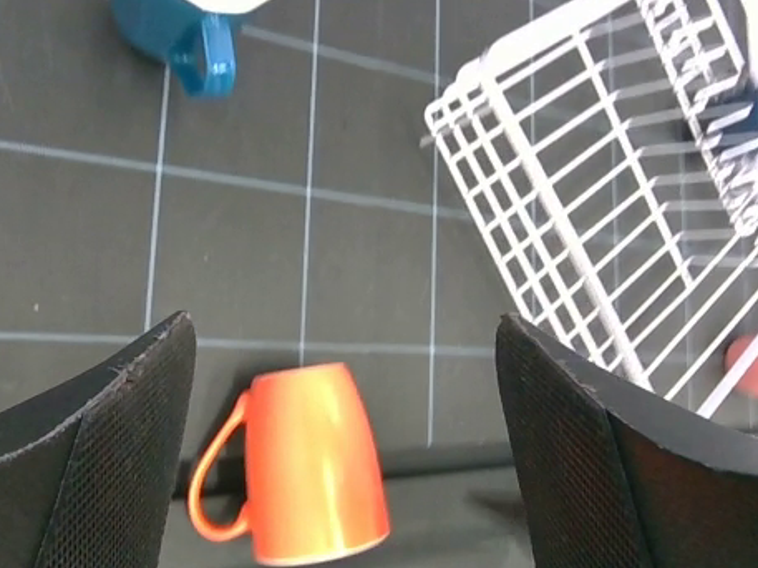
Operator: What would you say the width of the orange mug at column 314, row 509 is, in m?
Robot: Best guess: 0.114 metres.
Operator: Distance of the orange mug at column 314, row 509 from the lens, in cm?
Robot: Depth: 35.7 centimetres.
